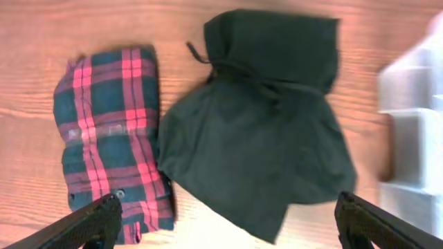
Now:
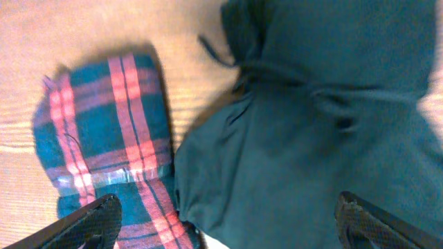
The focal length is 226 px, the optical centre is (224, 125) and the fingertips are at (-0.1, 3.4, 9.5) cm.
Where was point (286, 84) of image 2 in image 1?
[241, 75]
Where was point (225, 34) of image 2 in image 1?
[205, 43]
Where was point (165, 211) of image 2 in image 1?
[147, 160]
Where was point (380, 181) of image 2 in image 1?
[296, 144]
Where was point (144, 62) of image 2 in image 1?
[146, 55]
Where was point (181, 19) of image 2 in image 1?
[175, 31]
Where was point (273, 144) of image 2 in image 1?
[227, 114]
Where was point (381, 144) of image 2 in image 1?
[299, 119]
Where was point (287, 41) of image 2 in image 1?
[243, 49]
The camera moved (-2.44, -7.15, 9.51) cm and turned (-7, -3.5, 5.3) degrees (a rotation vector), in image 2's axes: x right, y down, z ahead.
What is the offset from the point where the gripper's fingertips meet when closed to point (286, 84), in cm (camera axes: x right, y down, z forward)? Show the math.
Match in image 1: (241, 75)
Lens distortion: small
With the camera's turn undone = (241, 75) rotated by (7, 3.5, -5.3) degrees = (250, 43)
Disparity in y = 43 - 84 = -41 px
Pixels from centre = 43 - 125 = -82 px
Depth = (focal length * move down - pixels from centre * move ahead) / disparity = (226 * (-7.15) - (-82) * 9.51) / (-41) = (-1615.9 - (-779.82)) / (-41) = -836.08 / (-41) = 20.4 cm
Right of the camera = (x - centre x) * depth / focal length = (286 - 224) * 20.4 / 226 = 5.6 cm
Down from the camera = (y - centre y) * depth / focal length = (84 - 125) * 20.4 / 226 = -3.7 cm
From the fingertips = (right, down, depth) - fingertips = (5.6, -3.7, 20.4) - (-0.1, 3.4, 9.5) = (5.7, -7.1, 10.9) cm
Is that point where the fingertips would close? no
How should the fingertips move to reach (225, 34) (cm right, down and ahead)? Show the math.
Match in image 1: (205, 43)
Lens distortion: small
With the camera's turn undone = (205, 43) rotated by (7, 3.5, -5.3) degrees = (209, 12)
Disparity in y = 12 - 34 = -22 px
Pixels from centre = 12 - 125 = -113 px
Depth = (focal length * move down - pixels from centre * move ahead) / disparity = (226 * (-7.15) - (-113) * 9.51) / (-22) = (-1615.9 - (-1074.63)) / (-22) = -541.27 / (-22) = 24.6 cm
Right of the camera = (x - centre x) * depth / focal length = (225 - 224) * 24.6 / 226 = 0.1 cm
Down from the camera = (y - centre y) * depth / focal length = (34 - 125) * 24.6 / 226 = -9.9 cm
From the fingertips = (right, down, depth) - fingertips = (0.1, -9.9, 24.6) - (-0.1, 3.4, 9.5) = (0.2, -13.3, 15.1) cm
Is that point where the fingertips would close? no
